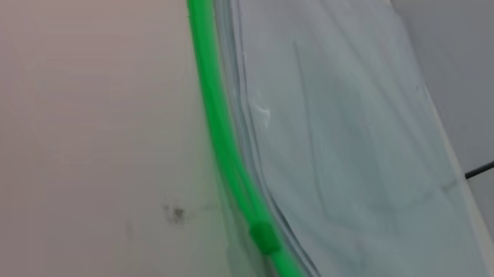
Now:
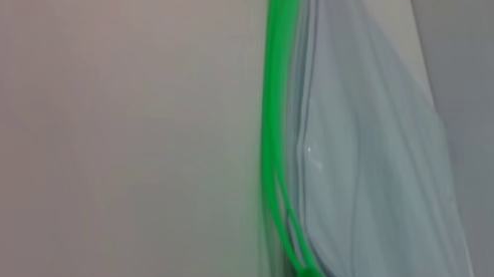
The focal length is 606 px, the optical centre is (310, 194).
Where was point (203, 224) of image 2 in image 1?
[132, 130]
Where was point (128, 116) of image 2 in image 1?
[37, 50]
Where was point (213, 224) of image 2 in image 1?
[142, 129]
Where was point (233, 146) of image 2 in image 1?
[150, 59]
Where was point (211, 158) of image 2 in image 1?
[129, 73]
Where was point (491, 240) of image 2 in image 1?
[460, 104]
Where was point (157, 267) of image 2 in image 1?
[93, 170]
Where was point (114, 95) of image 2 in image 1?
[20, 34]
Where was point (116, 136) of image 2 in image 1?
[30, 68]
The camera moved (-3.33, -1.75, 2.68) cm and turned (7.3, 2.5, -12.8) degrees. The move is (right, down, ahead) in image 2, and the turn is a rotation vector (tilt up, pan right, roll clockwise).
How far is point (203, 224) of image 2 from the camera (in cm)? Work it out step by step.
In image 1: (132, 130)
Lens distortion: small
Without the rotation = (132, 130) rotated by (-7.3, -2.5, 12.8) degrees = (115, 166)
Shift in x = 115 - 203 = -88 px
Pixels from centre = 115 - 310 = -195 px
Depth = (focal length × move right - pixels from centre × move ahead) / shift = (606 × (-3.33) - (-195) × 2.68) / (-88) = (-2017.98 - (-522.6)) / (-88) = -1495.38 / (-88) = 17.0 cm
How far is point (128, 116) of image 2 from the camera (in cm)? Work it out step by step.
In image 1: (37, 50)
Lens distortion: small
Without the rotation = (37, 50) rotated by (-7.3, -2.5, 12.8) degrees = (43, 68)
Shift in x = 43 - 128 = -85 px
Pixels from centre = 43 - 310 = -267 px
Depth = (focal length × move right - pixels from centre × move ahead) / shift = (606 × (-3.33) - (-267) × 2.68) / (-85) = (-2017.98 - (-715.56)) / (-85) = -1302.42 / (-85) = 15.3 cm
